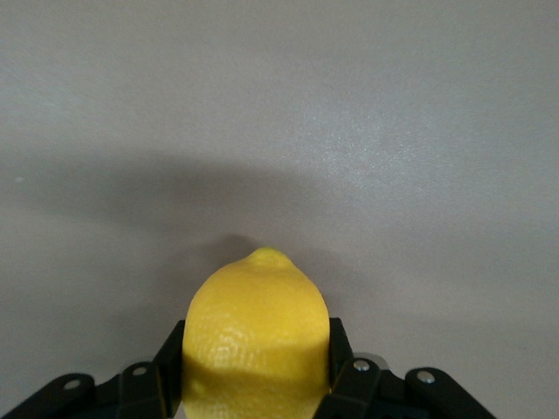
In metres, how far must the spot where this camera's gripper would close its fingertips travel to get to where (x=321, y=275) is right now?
0.05

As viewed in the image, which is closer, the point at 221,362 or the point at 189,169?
the point at 221,362

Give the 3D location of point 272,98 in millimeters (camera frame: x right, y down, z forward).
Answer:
(-4, -57, 172)

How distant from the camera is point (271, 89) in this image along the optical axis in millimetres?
172

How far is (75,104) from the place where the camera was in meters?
0.17

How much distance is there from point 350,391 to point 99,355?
15.4 cm

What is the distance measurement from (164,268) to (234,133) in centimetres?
8.1

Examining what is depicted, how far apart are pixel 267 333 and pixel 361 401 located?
0.04m

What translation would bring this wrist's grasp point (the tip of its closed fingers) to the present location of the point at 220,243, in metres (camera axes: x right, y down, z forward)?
(-0.022, -0.042, 0.017)

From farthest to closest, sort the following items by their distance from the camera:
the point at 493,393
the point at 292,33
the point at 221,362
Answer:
the point at 493,393
the point at 292,33
the point at 221,362

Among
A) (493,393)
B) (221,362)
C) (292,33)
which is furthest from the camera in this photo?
(493,393)

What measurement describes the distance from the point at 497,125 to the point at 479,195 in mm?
38

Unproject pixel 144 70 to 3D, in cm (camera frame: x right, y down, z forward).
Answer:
(-6.9, -7.1, 16.9)

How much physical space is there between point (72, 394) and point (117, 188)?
104 mm

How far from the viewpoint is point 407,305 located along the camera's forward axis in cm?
18.7

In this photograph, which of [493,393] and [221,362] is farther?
[493,393]

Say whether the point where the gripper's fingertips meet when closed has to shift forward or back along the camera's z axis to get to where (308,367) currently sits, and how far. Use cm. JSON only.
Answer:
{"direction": "back", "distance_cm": 4.7}

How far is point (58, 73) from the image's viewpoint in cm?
16.9

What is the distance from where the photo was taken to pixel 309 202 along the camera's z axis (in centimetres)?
17.9

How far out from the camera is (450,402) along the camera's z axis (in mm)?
92

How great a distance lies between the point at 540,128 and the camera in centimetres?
17.6

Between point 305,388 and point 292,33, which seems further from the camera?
point 292,33

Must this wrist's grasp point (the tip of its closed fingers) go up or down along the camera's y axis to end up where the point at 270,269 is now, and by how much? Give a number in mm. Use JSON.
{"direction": "up", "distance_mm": 36}

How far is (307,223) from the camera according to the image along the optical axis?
18.1 cm

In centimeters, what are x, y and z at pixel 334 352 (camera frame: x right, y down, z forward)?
(1.9, 5.2, 12.5)

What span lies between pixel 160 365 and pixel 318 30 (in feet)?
0.54

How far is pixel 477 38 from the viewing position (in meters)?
0.17
